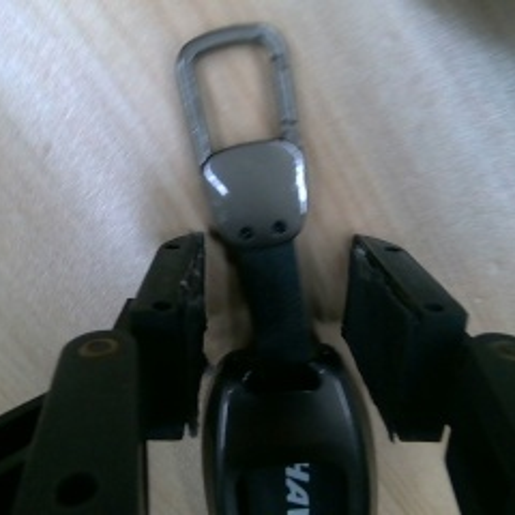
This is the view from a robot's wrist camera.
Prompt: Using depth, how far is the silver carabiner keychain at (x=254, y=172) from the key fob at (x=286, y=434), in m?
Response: 0.05 m.

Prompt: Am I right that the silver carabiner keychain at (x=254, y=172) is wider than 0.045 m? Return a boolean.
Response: False

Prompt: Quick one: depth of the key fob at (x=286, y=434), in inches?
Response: 3 in.

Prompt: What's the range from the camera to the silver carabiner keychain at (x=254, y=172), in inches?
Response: 3 in.

